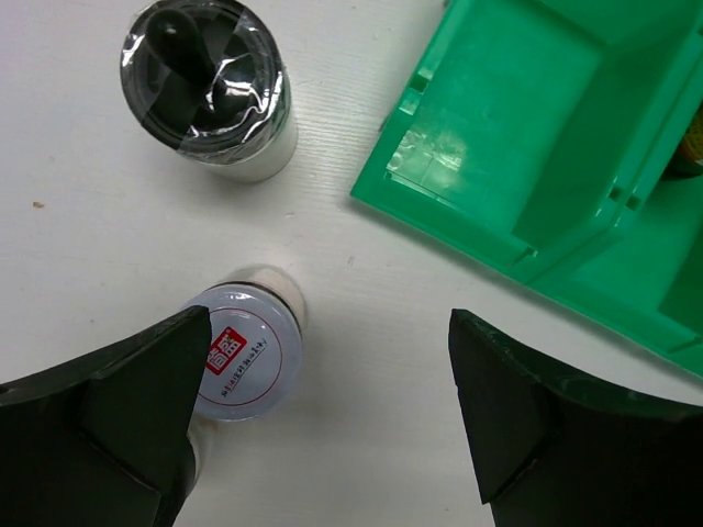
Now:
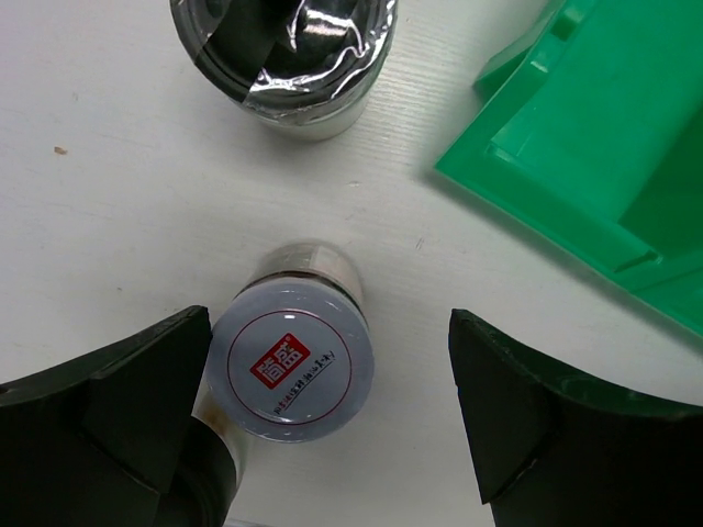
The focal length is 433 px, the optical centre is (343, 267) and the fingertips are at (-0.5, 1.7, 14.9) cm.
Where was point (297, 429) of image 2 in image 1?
[239, 409]
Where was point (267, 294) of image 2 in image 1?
[210, 297]
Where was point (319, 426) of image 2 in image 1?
[257, 406]
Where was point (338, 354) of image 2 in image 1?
[270, 341]
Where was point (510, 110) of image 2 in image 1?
[394, 144]
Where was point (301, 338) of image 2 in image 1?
[239, 330]
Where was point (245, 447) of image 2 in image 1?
[204, 440]
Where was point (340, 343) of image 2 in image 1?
[270, 332]
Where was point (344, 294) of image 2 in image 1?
[277, 298]
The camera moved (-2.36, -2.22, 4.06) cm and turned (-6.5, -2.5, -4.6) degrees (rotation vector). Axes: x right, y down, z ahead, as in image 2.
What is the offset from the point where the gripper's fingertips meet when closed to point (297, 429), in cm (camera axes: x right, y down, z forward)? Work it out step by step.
Match in image 1: (239, 409)
Lens distortion: small
Without the rotation = (239, 409) rotated by (6.5, 2.5, 4.6) degrees = (253, 348)
Shift in y = 348 - 429 = -81 px
Pixels from centre = 348 - 267 = 81 px
Depth = (focal length * move down - pixels from centre * move ahead) / shift = (433 * (-2.22) - 81 * 4.06) / (-81) = (-961.26 - 328.86) / (-81) = -1290.12 / (-81) = 15.9 cm
Right of the camera = (x - centre x) * depth / focal length = (297 - 343) * 15.9 / 433 = -1.7 cm
Down from the camera = (y - centre y) * depth / focal length = (429 - 267) * 15.9 / 433 = 5.9 cm
Offset = (right, down, depth) - fingertips = (-1.7, 5.9, 15.9) - (-0.5, 1.7, 14.9) = (-1.2, 4.2, 1.0) cm
Would the fingertips close on that exact spot? no
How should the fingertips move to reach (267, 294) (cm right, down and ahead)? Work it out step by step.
Match in image 1: (210, 297)
Lens distortion: small
Without the rotation = (210, 297) rotated by (6.5, 2.5, 4.6) degrees = (230, 238)
Shift in y = 238 - 294 = -56 px
Pixels from centre = 238 - 267 = -29 px
Depth = (focal length * move down - pixels from centre * move ahead) / shift = (433 * (-2.22) - (-29) * 4.06) / (-56) = (-961.26 - (-117.74)) / (-56) = -843.52 / (-56) = 15.1 cm
Right of the camera = (x - centre x) * depth / focal length = (267 - 343) * 15.1 / 433 = -2.7 cm
Down from the camera = (y - centre y) * depth / focal length = (294 - 267) * 15.1 / 433 = 0.9 cm
Offset = (right, down, depth) - fingertips = (-2.7, 0.9, 15.1) - (-0.5, 1.7, 14.9) = (-2.2, -0.8, 0.2) cm
Would the fingertips close on that exact spot? maybe
